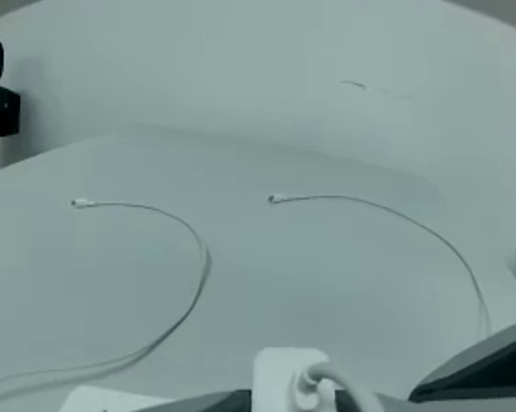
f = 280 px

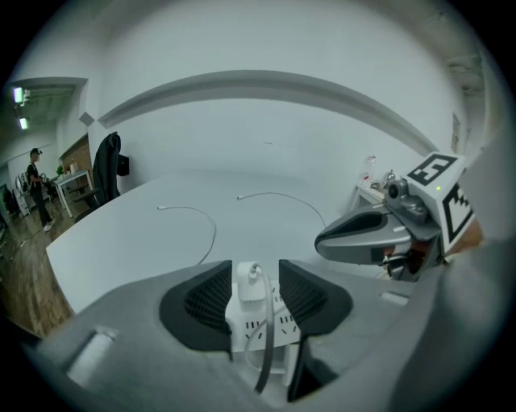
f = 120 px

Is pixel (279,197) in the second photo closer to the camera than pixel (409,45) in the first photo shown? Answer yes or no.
yes
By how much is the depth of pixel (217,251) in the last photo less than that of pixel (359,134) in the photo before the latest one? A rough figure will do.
27 inches
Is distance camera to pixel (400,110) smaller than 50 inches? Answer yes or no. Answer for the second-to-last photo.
yes
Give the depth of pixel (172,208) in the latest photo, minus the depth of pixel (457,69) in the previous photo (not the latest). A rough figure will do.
-14 inches
